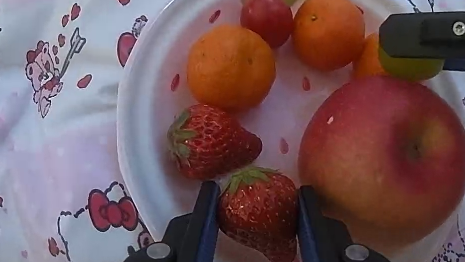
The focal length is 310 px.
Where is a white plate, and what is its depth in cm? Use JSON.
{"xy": [148, 103], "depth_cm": 14.1}
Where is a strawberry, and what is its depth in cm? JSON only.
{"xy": [207, 139], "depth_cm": 12.7}
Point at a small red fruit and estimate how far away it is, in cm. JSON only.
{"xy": [266, 16], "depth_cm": 15.8}
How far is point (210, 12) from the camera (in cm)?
16.7
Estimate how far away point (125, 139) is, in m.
0.128
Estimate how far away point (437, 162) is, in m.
0.105
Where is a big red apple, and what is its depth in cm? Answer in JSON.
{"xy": [384, 152], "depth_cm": 10.4}
